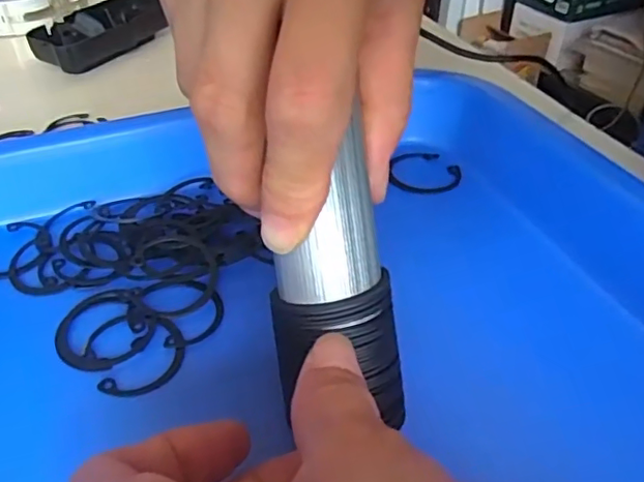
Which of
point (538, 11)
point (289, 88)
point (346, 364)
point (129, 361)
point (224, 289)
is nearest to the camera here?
point (289, 88)

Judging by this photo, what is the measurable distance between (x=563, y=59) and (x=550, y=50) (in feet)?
0.160

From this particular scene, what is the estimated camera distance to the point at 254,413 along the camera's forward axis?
19.0 cm

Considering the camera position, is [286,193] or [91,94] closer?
[286,193]

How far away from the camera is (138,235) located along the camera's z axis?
0.816 feet

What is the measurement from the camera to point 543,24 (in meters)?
1.879

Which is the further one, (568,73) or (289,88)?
(568,73)

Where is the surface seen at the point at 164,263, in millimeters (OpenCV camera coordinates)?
(-66, 9, 242)

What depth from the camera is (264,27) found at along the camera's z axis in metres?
0.146

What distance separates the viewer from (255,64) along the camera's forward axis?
14.9 centimetres

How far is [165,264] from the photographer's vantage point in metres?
0.242

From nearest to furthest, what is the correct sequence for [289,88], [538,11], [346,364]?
1. [289,88]
2. [346,364]
3. [538,11]

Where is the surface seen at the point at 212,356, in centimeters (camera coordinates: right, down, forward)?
(-4.0, 4.1, 21.0)

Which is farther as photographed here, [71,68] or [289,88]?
[71,68]

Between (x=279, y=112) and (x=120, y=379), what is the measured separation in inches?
4.63

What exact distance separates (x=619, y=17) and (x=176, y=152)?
1881mm

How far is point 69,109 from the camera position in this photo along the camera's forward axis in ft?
1.187

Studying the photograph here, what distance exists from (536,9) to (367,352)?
1.926m

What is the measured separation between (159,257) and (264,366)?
71 millimetres

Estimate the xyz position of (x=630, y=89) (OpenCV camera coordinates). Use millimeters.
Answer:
(780, -392, 1635)

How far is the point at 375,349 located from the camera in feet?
0.557

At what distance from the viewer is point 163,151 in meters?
0.282
